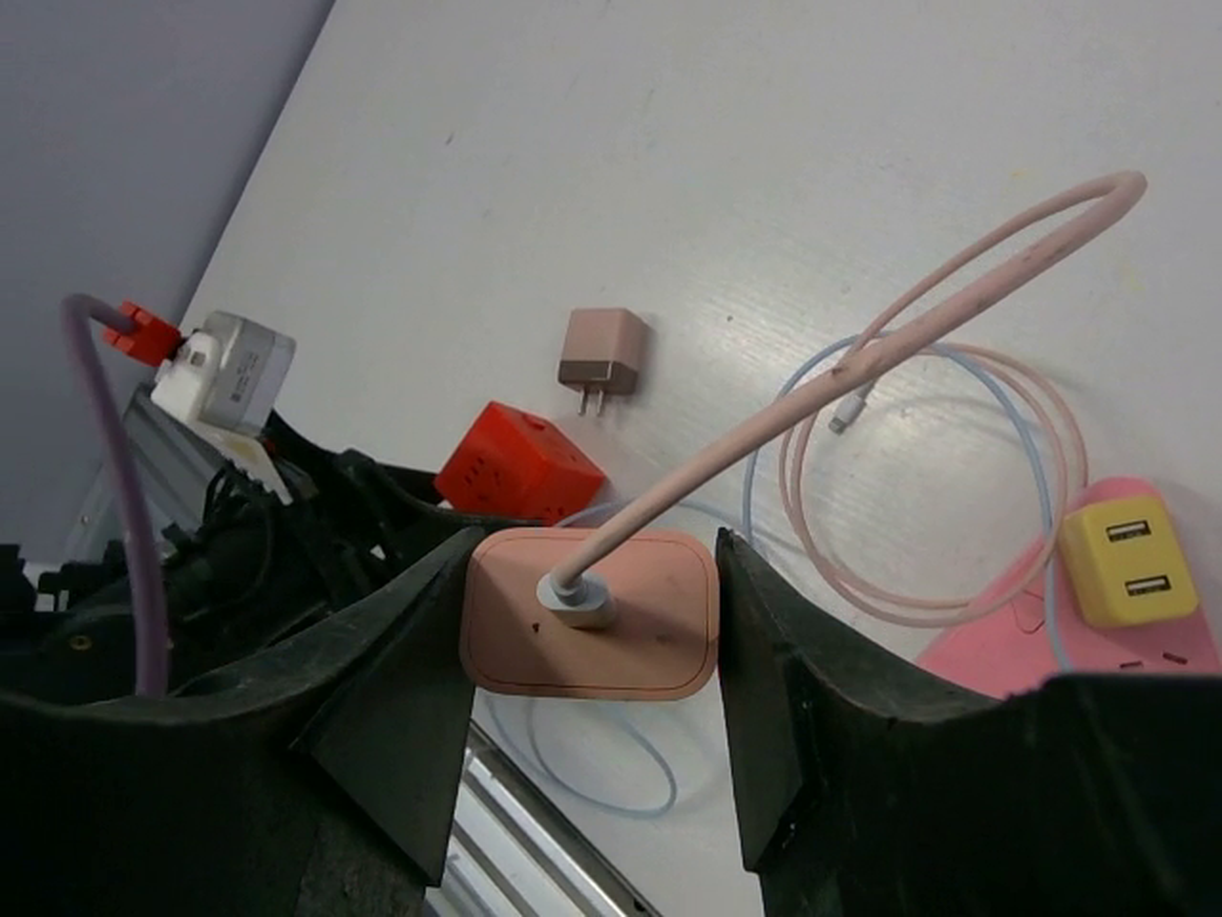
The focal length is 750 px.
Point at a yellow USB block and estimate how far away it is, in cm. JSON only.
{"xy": [1127, 554], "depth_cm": 24.0}
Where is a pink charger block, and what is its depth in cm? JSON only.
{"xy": [640, 646], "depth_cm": 11.9}
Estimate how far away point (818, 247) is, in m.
0.39
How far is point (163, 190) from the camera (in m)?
0.63
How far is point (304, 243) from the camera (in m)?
0.61
